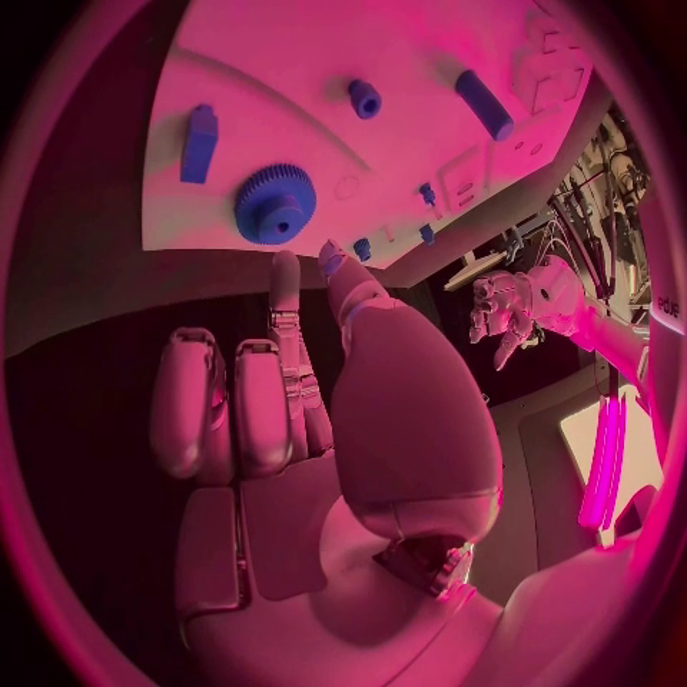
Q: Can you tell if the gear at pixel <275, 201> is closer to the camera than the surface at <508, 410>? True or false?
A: true
